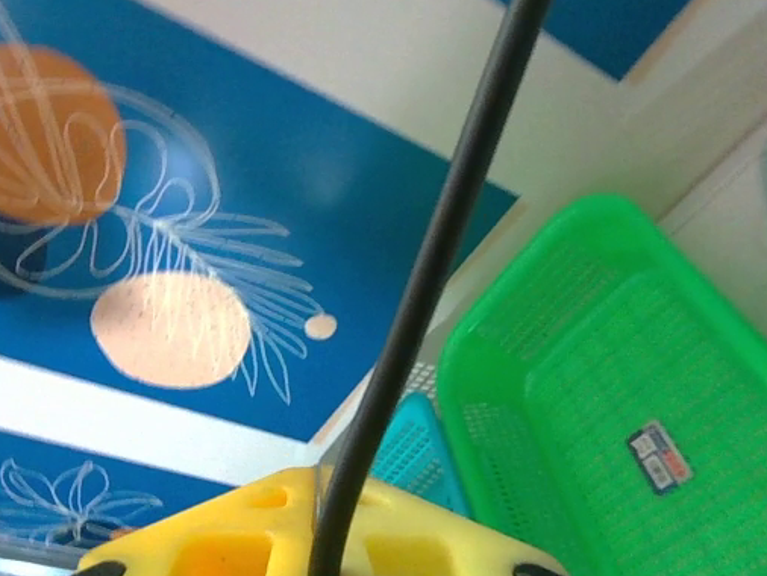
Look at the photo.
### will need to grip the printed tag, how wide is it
3 cm wide.

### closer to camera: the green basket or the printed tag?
I'd say the printed tag.

